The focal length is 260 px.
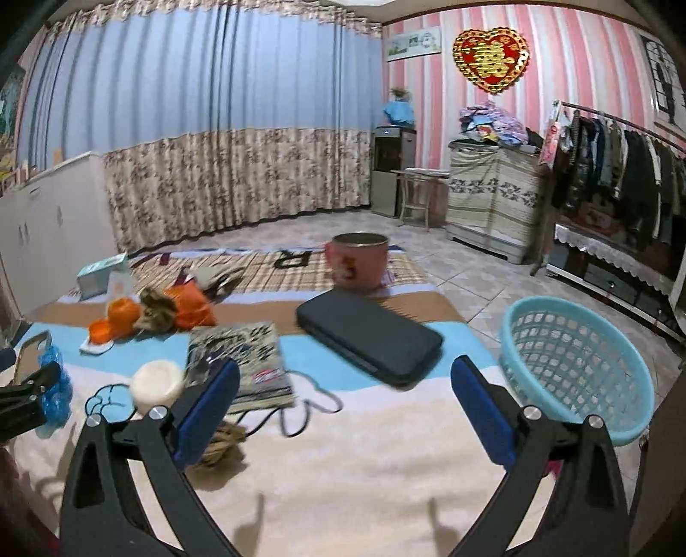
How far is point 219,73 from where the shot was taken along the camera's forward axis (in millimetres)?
1583

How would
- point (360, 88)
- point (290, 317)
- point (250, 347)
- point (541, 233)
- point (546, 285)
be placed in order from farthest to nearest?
point (360, 88) > point (541, 233) > point (546, 285) > point (290, 317) > point (250, 347)

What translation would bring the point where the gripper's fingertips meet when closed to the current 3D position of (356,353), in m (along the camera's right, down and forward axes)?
(0.011, 0.030, 0.110)

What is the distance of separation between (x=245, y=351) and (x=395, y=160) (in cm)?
283.3

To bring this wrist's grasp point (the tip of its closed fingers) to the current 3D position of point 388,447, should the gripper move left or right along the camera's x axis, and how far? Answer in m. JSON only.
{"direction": "right", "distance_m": 0.031}

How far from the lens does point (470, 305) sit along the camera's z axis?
1236 millimetres

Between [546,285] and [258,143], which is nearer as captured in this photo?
[546,285]

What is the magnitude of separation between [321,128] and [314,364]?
2792 mm

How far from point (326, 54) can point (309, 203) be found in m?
1.755

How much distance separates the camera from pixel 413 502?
118 millimetres

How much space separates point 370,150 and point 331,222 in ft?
3.614

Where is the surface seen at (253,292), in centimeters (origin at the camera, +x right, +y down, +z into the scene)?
(-12.8, 1.6, 35.8)

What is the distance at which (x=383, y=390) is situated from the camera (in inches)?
8.33

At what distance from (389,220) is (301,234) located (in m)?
1.001

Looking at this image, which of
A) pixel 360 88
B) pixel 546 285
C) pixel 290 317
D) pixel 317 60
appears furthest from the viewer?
pixel 360 88

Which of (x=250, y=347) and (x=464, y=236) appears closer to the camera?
(x=250, y=347)

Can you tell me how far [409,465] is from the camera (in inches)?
5.68

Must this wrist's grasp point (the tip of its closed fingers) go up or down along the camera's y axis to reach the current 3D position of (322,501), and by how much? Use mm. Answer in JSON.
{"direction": "down", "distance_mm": 99}

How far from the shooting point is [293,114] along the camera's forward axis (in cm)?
222.5

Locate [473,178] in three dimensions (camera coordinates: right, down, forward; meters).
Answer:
(1.030, -0.816, 1.820)

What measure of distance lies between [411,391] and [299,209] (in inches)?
107.48

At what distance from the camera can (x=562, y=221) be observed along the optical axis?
1439 mm

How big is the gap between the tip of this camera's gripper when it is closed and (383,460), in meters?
0.092

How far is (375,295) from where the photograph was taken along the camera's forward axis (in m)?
0.355

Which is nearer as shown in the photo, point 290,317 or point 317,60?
point 290,317

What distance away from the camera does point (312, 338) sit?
27.5 cm

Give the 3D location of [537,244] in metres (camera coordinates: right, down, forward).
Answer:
(1.589, -0.305, 1.734)
